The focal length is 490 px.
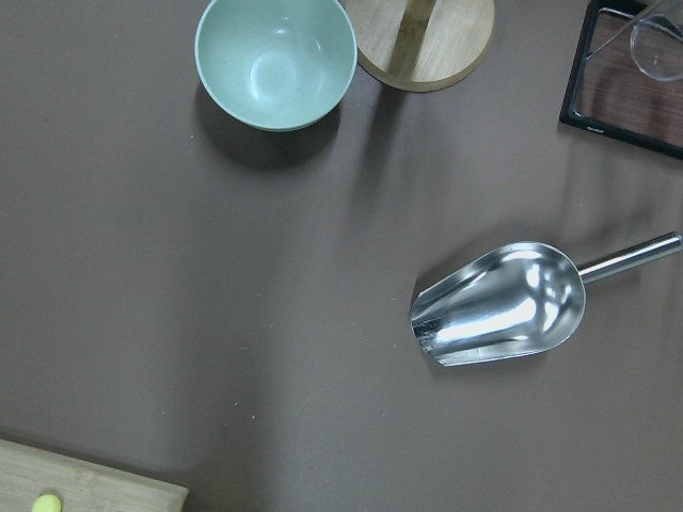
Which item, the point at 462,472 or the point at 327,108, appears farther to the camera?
the point at 462,472

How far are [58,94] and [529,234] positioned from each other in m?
0.46

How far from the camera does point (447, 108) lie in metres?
0.48

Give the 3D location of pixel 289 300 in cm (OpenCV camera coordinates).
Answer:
(-4.9, 4.2, 45.4)

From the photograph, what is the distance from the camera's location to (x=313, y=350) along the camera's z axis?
0.45m

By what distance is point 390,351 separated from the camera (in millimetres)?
456

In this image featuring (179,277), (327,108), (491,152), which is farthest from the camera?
(491,152)

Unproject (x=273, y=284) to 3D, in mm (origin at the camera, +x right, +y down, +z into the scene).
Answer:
(-64, 27, 454)

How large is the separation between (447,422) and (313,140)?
11.49 inches

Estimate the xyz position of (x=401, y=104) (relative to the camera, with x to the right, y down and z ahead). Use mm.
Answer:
(57, -145, 474)

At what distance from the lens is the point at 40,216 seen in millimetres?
444

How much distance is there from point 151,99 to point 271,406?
11.97 inches

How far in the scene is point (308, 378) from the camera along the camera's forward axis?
0.45 metres

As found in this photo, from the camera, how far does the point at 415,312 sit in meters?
0.45

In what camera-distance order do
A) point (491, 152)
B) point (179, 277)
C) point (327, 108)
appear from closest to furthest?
point (327, 108)
point (179, 277)
point (491, 152)

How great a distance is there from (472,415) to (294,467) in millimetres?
170

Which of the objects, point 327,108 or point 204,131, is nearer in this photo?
point 327,108

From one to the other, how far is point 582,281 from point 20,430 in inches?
20.03

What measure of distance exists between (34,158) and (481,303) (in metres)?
0.43

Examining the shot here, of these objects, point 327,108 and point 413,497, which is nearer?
point 327,108

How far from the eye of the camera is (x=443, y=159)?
0.47 meters

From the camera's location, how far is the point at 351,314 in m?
0.46

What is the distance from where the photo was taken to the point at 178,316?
0.45 metres
